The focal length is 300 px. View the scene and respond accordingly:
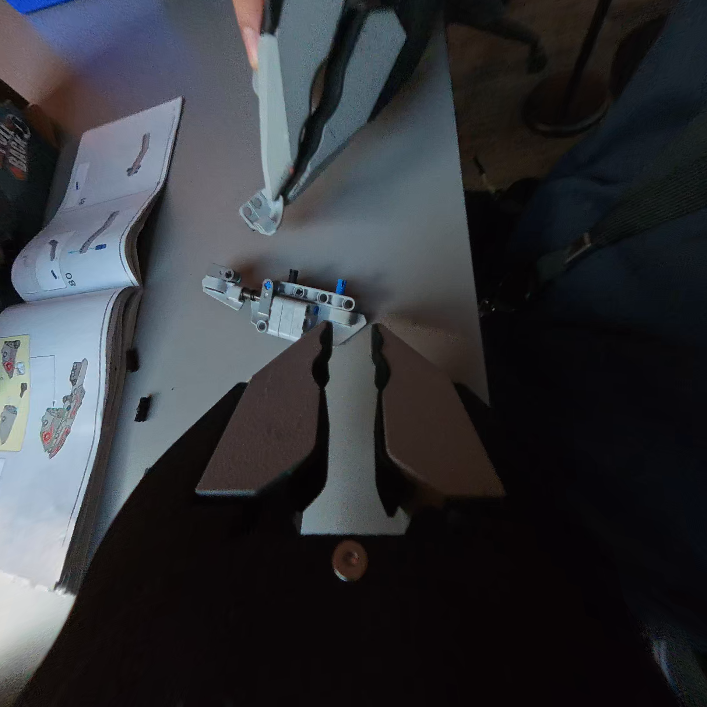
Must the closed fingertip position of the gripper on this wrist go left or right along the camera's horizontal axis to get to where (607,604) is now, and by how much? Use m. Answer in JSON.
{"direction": "right", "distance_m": 0.042}

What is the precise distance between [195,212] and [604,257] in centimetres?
26.8

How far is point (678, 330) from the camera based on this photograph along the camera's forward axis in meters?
0.12

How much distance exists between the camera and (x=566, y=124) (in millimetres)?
927

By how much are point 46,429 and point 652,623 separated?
374 mm

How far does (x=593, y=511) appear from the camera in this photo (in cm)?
13.7

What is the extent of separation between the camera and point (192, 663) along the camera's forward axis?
40 millimetres

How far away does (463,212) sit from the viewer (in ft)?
0.55

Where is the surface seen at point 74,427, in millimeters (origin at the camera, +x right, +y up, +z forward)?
(-187, -50, 199)

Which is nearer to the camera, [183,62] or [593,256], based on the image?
[593,256]

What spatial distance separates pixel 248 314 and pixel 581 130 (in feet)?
4.17

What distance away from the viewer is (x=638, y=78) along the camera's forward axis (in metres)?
0.14

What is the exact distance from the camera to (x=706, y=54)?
0.370ft

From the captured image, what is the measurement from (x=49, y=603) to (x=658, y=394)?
34.0 centimetres

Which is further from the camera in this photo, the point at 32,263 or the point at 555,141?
the point at 555,141

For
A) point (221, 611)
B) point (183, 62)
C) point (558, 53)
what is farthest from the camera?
point (558, 53)

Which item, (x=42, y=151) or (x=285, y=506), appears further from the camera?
(x=42, y=151)

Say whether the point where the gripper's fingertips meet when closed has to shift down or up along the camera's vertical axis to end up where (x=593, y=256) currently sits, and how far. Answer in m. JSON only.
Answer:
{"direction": "up", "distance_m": 0.034}

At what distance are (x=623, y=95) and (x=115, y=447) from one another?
1.167ft

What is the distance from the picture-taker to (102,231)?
228mm

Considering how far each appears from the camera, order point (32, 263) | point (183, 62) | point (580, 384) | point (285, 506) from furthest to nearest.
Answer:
point (183, 62) → point (32, 263) → point (580, 384) → point (285, 506)

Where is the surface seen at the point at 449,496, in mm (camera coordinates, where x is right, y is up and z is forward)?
(20, -30, 63)

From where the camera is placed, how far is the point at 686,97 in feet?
0.39

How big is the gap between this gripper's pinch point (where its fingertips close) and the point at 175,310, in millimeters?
141

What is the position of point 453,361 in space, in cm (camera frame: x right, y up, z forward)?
(5.1, -0.4, 15.1)

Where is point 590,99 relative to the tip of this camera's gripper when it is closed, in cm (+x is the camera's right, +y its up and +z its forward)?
(73.6, 77.2, 76.9)
